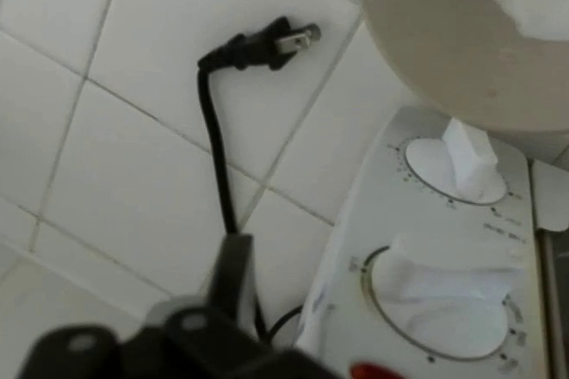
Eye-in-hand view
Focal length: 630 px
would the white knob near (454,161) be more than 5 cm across Nope.
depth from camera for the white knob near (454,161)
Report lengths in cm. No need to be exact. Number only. 23
